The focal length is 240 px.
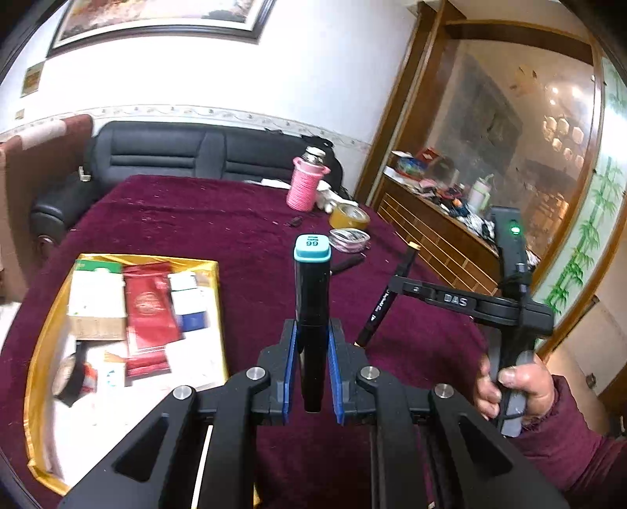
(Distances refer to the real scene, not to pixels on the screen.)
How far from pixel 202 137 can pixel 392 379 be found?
1.608m

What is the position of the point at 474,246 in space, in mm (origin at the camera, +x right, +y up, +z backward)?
(739, 78, -920)

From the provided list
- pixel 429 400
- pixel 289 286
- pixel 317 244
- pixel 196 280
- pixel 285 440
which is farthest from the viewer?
pixel 289 286

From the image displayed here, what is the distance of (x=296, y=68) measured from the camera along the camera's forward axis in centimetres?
131.7

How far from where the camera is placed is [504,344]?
15.3cm

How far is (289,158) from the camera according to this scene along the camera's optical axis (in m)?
1.546

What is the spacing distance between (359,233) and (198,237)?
0.379 meters

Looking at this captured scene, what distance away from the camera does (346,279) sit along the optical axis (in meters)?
0.467

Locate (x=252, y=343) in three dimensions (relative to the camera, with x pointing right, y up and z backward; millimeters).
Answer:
(-75, -100, -284)

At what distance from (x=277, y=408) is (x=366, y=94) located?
213.4 centimetres

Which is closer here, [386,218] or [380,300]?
[380,300]

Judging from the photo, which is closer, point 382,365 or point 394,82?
point 382,365

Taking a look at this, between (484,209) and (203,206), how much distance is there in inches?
50.71

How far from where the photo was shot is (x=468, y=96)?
1.048 meters

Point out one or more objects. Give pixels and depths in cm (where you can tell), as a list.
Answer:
- teal cap (312,248): 9.0 cm
- tan cap (413,246)
- maroon tablecloth (250,234): 49.7 cm
- black sofa (176,153): 120.3 cm
- open yellow box (219,309)

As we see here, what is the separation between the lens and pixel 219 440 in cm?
4.6

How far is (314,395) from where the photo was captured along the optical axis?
0.128m

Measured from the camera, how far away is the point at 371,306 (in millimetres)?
419
